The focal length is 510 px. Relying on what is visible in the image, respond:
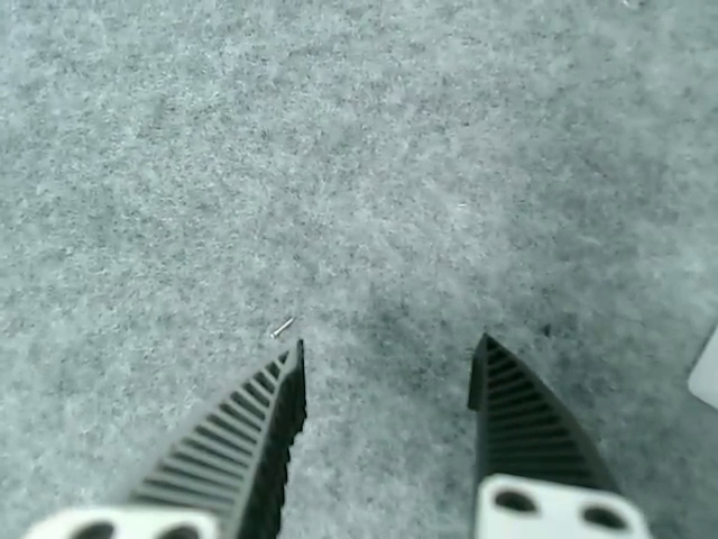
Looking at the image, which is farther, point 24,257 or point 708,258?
point 24,257

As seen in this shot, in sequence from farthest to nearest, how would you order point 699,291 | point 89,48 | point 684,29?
point 89,48
point 684,29
point 699,291

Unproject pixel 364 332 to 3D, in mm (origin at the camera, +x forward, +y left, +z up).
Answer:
(169, -2, -21)

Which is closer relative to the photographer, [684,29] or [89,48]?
[684,29]

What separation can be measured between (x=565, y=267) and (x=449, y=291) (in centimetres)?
3.9

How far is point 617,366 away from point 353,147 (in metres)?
0.11

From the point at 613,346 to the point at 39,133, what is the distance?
221 mm

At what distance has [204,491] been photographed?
0.08 metres

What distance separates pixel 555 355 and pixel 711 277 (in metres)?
0.06

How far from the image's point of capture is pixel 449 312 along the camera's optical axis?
0.550ft

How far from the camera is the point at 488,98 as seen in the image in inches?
7.24

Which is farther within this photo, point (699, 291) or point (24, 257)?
point (24, 257)

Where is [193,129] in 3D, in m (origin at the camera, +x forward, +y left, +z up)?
(0.191, 0.062, 0.053)

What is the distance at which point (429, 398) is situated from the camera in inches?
6.38

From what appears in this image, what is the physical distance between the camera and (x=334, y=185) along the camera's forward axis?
0.18 m

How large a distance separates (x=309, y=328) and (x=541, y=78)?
122 mm

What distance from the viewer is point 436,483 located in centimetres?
15.7

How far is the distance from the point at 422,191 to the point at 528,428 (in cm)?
10.7

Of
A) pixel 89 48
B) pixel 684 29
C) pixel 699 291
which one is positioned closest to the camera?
pixel 699 291

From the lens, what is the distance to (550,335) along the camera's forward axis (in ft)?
0.54

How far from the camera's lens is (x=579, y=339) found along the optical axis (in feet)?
0.53

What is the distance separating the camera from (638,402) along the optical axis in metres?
0.16

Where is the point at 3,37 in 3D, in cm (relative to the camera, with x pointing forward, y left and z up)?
(20.8, 14.6, 9.6)
